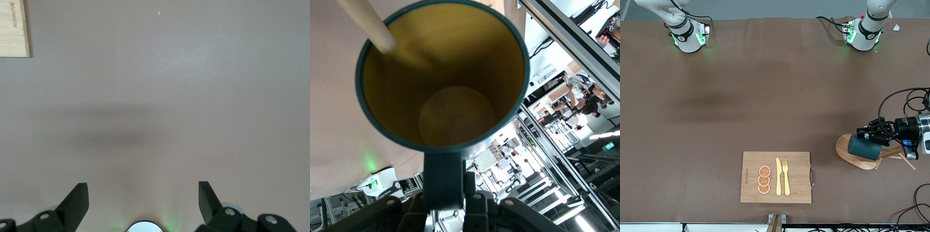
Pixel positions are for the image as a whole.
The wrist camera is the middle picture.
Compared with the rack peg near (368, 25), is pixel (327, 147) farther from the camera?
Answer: yes
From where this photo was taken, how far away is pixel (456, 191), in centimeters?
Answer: It's 9.8 cm away.
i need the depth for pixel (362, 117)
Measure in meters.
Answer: Close to 0.560 m.
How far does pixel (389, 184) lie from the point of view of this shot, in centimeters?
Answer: 104.3 cm.
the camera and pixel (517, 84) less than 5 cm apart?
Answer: no
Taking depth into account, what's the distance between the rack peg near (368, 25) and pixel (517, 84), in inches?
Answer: It's about 3.1 in.
